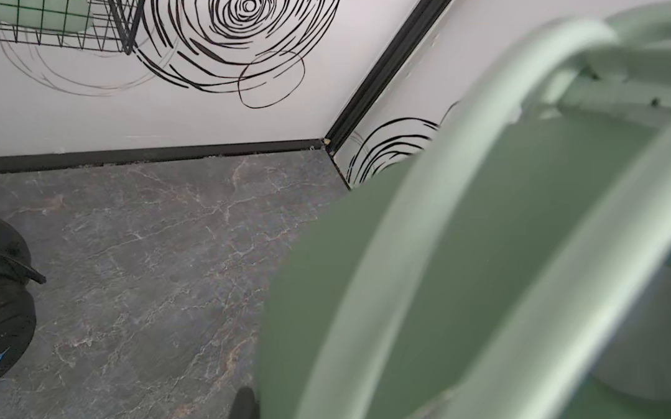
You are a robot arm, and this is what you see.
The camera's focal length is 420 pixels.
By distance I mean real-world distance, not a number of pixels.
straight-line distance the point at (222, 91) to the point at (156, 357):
37 cm.
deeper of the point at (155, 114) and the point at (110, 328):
The point at (155, 114).
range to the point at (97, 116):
53 cm.
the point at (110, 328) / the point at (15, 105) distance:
29 cm.
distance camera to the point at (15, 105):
45 cm.
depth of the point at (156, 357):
46 cm.
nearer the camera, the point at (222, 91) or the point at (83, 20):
The point at (83, 20).
